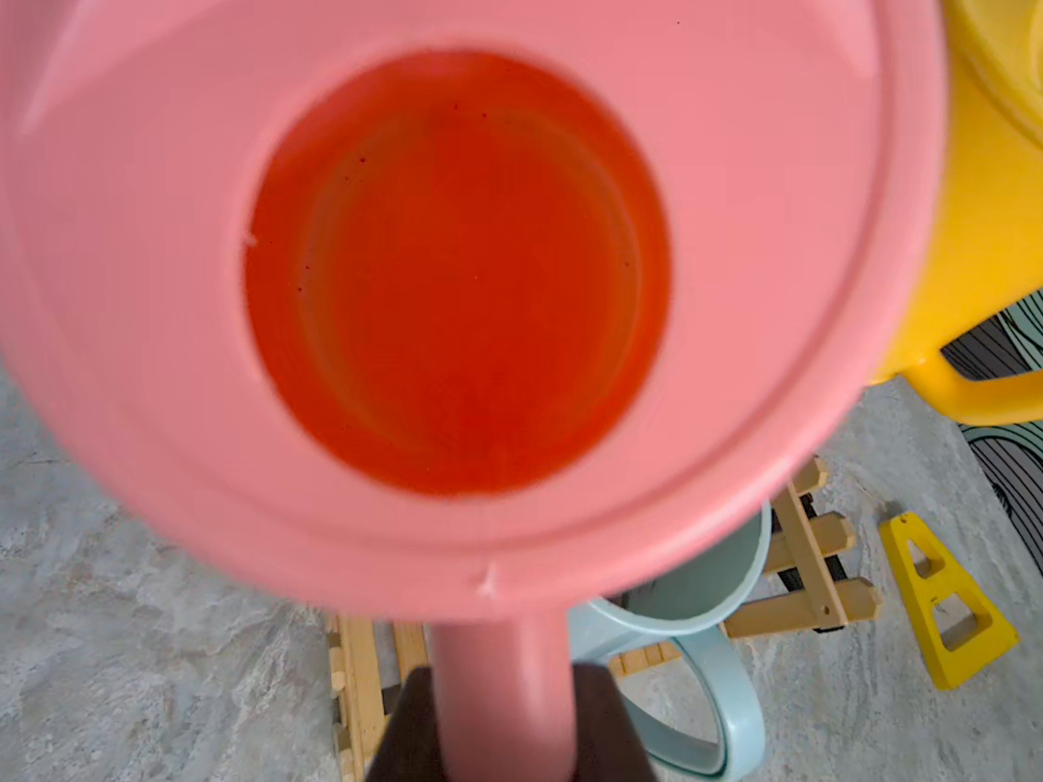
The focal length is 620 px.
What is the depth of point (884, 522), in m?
0.570
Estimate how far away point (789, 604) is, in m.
0.403
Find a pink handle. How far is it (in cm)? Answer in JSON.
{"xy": [503, 682], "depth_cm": 6.4}
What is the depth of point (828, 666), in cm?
49.8
